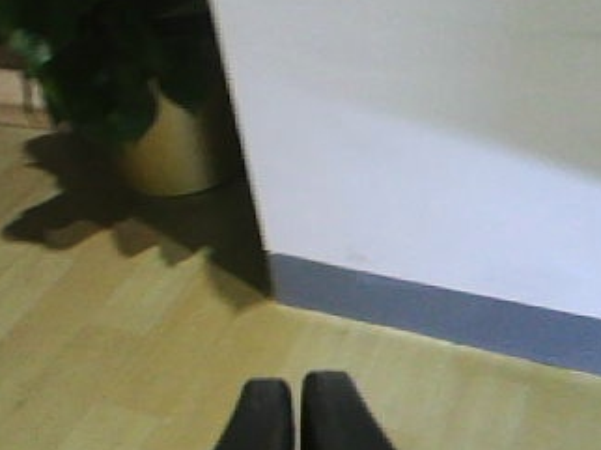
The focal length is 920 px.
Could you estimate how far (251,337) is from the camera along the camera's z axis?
1.519 meters

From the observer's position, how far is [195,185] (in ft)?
6.083

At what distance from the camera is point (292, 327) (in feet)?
4.992

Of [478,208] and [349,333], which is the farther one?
[349,333]

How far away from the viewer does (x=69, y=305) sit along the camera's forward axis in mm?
1658

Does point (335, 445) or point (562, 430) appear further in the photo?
point (562, 430)

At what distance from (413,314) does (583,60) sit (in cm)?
52.6

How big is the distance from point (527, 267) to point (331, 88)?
1.205 feet

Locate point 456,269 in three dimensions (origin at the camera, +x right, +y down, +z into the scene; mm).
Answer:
(227, 65, 1350)

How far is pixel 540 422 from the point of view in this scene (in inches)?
50.51

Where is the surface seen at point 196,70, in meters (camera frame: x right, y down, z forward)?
(-0.179, -0.269, 1.597)

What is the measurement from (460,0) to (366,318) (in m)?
0.597

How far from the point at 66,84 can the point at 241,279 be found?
1.472 feet

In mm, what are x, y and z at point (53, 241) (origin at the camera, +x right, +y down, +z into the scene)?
(-488, 33, 1829)

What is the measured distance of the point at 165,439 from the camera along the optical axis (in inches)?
53.85

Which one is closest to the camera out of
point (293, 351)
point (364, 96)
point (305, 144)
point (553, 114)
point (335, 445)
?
point (335, 445)

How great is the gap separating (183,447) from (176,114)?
0.649 meters

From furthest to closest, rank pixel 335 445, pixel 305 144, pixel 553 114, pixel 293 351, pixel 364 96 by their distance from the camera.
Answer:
pixel 293 351
pixel 305 144
pixel 364 96
pixel 553 114
pixel 335 445

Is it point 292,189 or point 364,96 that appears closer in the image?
point 364,96

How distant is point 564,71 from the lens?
1076 millimetres

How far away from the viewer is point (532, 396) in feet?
4.341

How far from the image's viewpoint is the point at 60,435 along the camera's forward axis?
1407 mm

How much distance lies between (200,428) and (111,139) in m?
0.542
